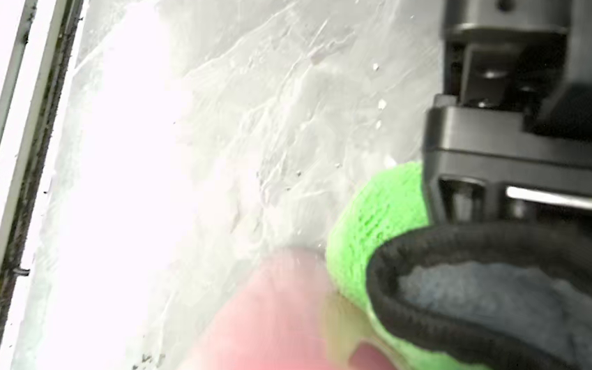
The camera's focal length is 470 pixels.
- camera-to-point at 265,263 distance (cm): 25
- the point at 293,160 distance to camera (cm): 27
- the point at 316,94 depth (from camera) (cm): 27
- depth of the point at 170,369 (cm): 25
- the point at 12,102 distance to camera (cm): 26
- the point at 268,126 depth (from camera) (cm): 27
